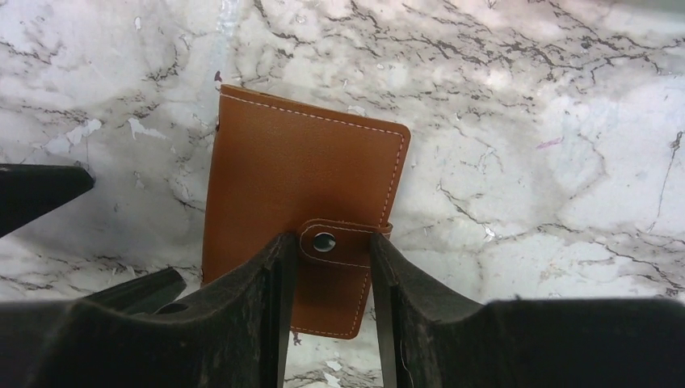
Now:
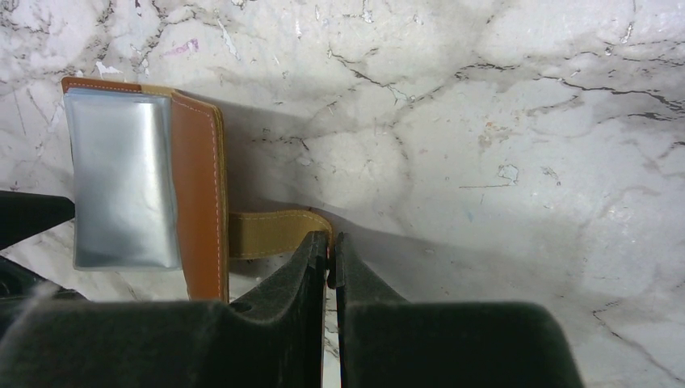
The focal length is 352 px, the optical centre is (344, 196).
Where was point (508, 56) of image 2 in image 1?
[577, 224]
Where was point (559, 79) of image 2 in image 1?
[604, 245]
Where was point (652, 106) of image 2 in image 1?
[651, 272]
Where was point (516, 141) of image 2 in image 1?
[566, 279]
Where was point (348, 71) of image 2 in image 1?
[451, 205]
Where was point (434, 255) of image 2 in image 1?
hidden
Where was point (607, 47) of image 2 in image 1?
[637, 232]
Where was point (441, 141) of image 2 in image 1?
[513, 270]
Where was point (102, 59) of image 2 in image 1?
[141, 117]
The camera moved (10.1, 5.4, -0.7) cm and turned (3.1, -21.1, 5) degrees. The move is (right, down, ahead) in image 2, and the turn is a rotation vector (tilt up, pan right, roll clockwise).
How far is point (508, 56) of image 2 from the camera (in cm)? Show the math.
Match in image 1: (577, 224)
Lens distortion: small
Without the rotation = (577, 224) rotated by (-3.1, 21.1, -5) degrees = (846, 223)
Disparity in x = 846 - 508 = 338 px
Pixels from centre = 846 - 344 = 502 px
Depth = (focal length * move right - pixels from centre * move ahead) / disparity = (352 * 10.1 - 502 * (-0.7)) / 338 = (3555.2 - (-351.4)) / 338 = 3906.6 / 338 = 11.6 cm
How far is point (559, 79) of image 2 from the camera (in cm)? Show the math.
Match in image 1: (604, 245)
Lens distortion: small
Without the rotation = (604, 245) rotated by (-3.1, 21.1, -5) degrees = (910, 252)
Disparity in x = 910 - 559 = 351 px
Pixels from centre = 910 - 344 = 566 px
Depth = (focal length * move right - pixels from centre * move ahead) / disparity = (352 * 10.1 - 566 * (-0.7)) / 351 = (3555.2 - (-396.2)) / 351 = 3951.4 / 351 = 11.3 cm
